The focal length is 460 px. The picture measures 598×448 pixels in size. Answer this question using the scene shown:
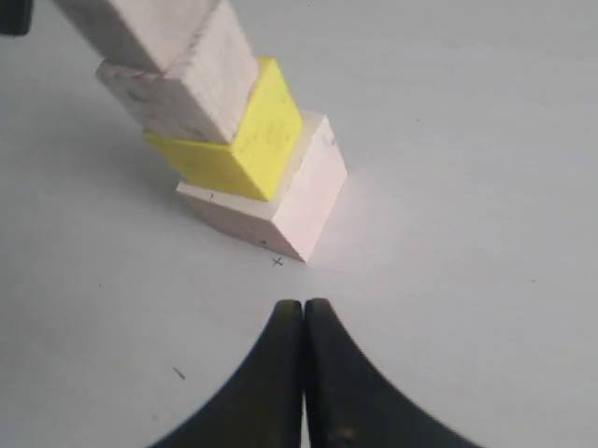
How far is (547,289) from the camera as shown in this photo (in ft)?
0.974

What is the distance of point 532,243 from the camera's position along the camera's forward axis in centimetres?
31.3

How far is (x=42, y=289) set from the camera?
0.416 meters

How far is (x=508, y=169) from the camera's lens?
342 mm

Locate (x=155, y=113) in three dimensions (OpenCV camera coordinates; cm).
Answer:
(-7.2, -4.6, 23.5)

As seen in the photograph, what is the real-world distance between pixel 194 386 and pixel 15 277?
0.220m

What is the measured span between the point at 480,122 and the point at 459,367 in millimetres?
188

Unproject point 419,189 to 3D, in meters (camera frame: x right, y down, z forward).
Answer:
(0.093, -0.011, 0.354)

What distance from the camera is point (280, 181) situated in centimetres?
29.1

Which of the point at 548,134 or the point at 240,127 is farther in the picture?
the point at 548,134

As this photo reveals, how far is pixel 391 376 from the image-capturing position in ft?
0.985

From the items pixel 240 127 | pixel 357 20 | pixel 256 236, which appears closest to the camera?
pixel 240 127

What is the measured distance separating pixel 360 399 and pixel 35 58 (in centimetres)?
63.2

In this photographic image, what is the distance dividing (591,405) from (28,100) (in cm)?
60.0

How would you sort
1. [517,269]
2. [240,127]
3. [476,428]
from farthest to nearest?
[517,269] → [476,428] → [240,127]

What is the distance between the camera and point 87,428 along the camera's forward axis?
1.138 ft

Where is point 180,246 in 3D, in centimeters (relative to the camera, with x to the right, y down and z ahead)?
(-10.0, 3.6, 39.3)

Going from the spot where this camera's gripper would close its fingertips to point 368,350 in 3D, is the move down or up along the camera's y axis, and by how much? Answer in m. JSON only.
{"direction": "down", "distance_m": 0.065}

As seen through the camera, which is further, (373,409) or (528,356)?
(528,356)

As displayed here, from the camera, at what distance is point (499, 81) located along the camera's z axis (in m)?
0.379

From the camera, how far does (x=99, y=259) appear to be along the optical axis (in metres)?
0.412

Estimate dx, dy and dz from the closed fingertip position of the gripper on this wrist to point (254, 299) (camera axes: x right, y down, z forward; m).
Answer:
(-0.034, 0.039, 0.232)

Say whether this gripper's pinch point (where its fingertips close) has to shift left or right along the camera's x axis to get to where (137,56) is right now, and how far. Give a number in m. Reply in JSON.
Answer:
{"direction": "left", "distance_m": 0.069}

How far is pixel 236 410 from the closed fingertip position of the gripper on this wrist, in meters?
0.051

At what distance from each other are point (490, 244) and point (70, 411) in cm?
33.6

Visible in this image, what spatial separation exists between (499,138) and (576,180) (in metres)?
0.061

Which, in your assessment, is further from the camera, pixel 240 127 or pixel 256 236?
pixel 256 236
